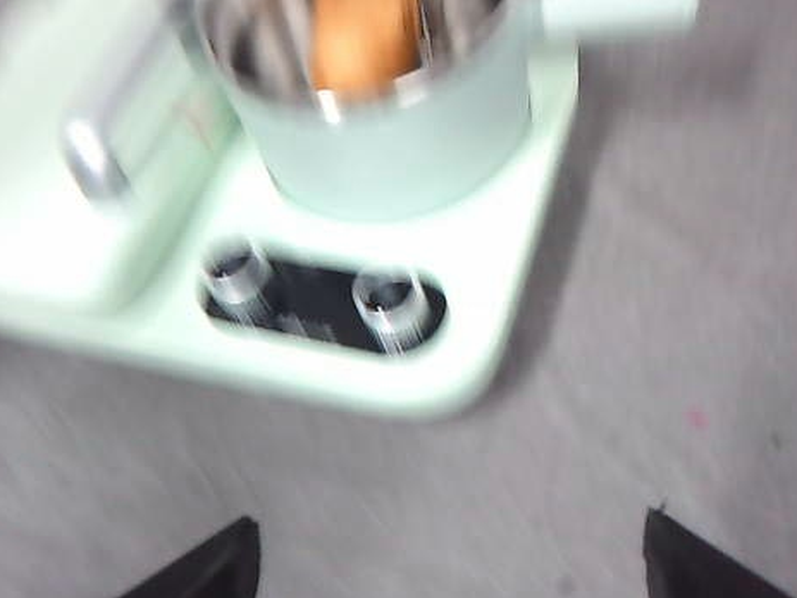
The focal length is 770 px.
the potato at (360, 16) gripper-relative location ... 4 centimeters to the left / 9 centimeters up / 29 centimeters forward
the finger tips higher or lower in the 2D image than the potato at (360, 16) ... lower
